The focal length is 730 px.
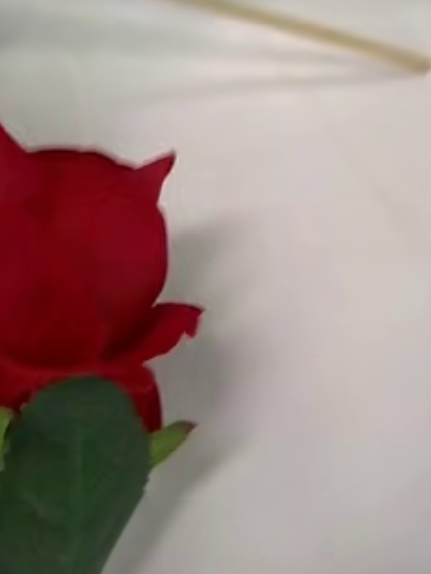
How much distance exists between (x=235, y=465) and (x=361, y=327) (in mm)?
54

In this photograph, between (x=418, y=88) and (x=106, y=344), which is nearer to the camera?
(x=106, y=344)

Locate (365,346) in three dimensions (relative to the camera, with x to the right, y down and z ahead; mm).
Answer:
(43, 17, 217)

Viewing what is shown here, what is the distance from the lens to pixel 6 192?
136 mm

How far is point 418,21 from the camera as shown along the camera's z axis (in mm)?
241

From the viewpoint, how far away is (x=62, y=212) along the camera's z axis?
0.455ft

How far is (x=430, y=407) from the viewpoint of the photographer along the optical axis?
0.218m

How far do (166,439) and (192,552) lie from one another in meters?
0.047

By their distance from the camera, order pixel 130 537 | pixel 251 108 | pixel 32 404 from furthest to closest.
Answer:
1. pixel 251 108
2. pixel 130 537
3. pixel 32 404

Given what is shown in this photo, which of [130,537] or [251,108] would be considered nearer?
[130,537]

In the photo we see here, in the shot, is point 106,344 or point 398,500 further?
point 398,500

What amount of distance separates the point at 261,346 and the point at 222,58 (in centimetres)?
9.0

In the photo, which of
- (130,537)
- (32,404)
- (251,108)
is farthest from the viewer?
(251,108)

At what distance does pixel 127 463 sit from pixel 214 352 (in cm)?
5.8

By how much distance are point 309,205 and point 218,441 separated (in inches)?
2.91

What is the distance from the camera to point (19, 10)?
0.211 m

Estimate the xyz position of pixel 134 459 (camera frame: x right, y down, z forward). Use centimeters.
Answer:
(-1.7, 3.6, 15.7)

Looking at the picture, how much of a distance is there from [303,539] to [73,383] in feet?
0.324

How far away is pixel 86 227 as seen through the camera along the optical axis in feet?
0.461

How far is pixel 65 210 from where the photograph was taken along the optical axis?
0.139 metres

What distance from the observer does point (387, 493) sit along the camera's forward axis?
21.1 centimetres

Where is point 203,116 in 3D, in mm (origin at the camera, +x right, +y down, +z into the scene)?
(-4, -52, 218)

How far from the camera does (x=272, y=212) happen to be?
0.218 meters
